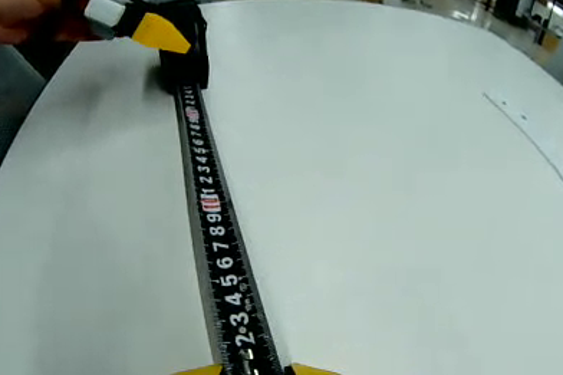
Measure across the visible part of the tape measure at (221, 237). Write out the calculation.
True size ≈ 2.5 cm
Endpoints: (195, 246), (240, 232)
Size in pixels = sqrt((240 - 195)^2 + (246 - 232)^2) = 47 px
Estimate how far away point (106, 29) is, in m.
0.202
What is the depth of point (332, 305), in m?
0.146
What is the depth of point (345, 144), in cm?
21.7
